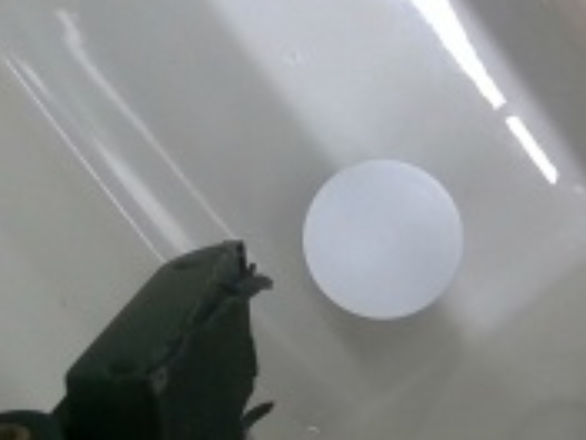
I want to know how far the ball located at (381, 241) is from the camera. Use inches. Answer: Its depth is about 7.0 in.
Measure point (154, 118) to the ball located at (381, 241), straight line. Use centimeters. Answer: 10.1 cm
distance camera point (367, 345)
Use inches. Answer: Estimated at 9.4 in.
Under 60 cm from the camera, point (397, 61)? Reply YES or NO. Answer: YES.
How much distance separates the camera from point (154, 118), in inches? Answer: Point (154, 118) sits about 9.6 in away.
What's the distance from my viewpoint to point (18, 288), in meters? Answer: About 0.179 m.
